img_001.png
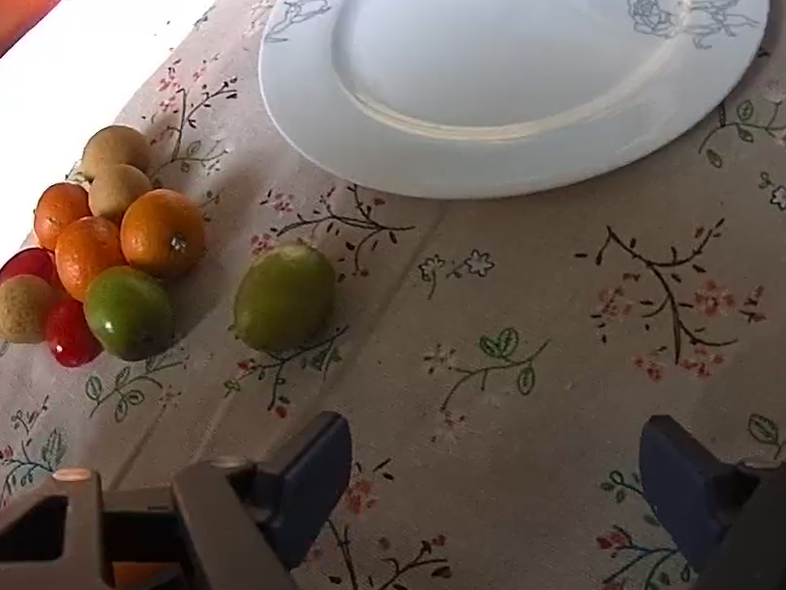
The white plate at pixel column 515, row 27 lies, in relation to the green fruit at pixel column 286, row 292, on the right side of it in the image.
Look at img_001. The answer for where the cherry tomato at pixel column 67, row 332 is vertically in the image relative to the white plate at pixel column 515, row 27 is down.
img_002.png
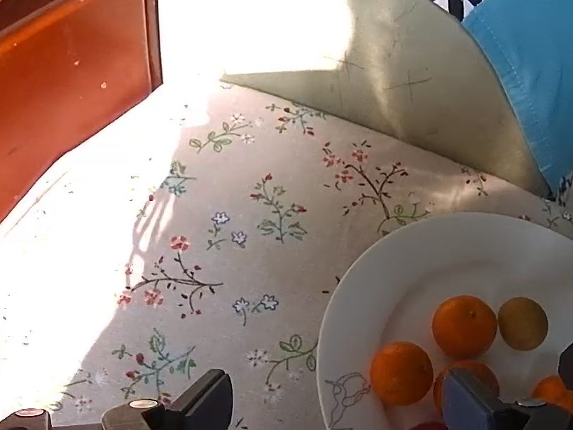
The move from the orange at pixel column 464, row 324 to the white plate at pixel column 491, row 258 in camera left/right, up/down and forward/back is 0.028 meters right, 0.032 meters up and 0.050 meters forward.
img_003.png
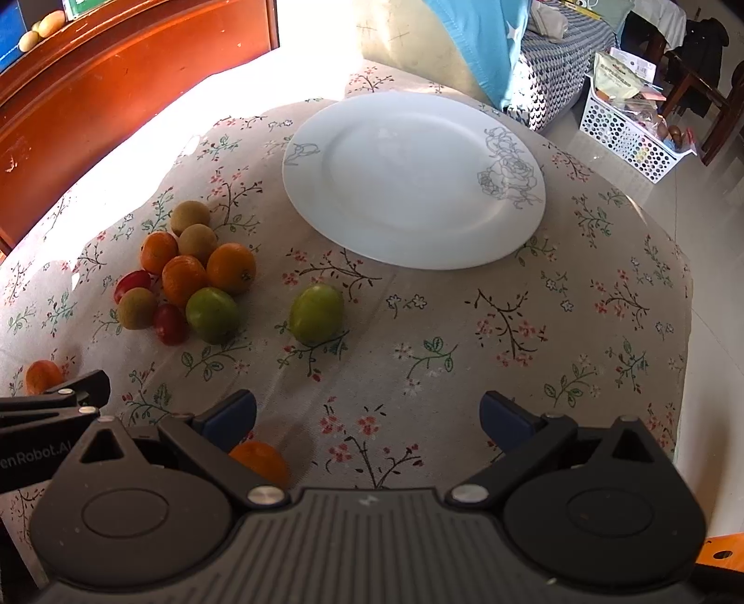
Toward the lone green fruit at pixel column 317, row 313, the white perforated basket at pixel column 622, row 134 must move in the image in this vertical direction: down.
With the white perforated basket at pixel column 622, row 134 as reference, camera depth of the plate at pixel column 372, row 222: closer.
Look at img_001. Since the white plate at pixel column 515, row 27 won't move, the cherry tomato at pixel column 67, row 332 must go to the right in the image to meet it.
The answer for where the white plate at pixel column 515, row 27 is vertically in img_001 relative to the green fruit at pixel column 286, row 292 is up.
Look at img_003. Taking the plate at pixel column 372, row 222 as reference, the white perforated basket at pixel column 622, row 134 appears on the right side in the photo.
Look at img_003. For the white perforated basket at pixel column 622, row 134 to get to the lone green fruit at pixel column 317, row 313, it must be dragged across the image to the left.
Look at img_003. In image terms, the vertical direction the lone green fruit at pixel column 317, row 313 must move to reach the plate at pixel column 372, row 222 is up.
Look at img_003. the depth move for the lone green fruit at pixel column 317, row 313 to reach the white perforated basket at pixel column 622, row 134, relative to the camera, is farther
